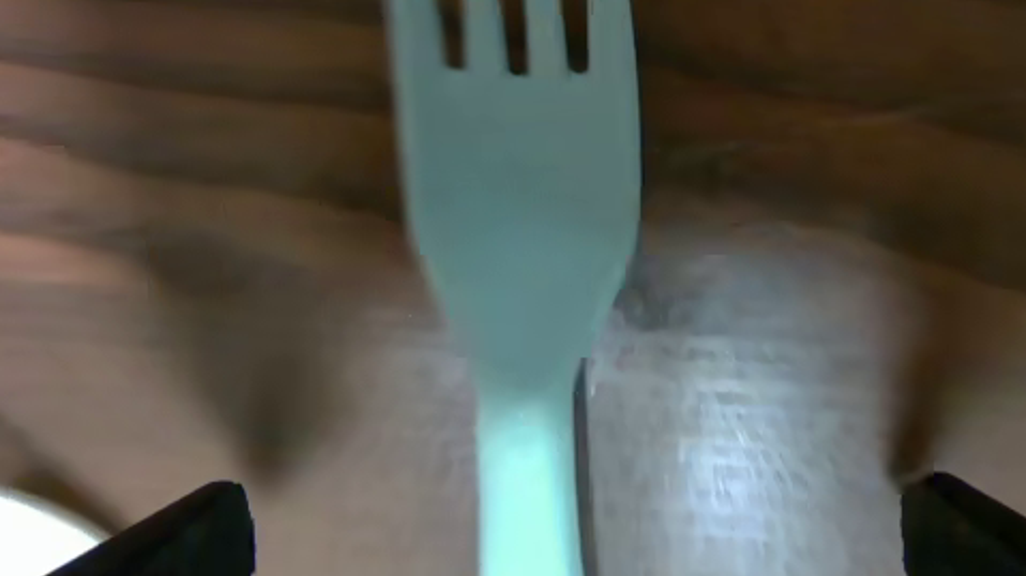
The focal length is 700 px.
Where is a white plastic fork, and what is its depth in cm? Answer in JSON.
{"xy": [517, 142], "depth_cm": 7.6}
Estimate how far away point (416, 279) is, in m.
0.086
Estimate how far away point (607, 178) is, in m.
0.078
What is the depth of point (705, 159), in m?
0.078
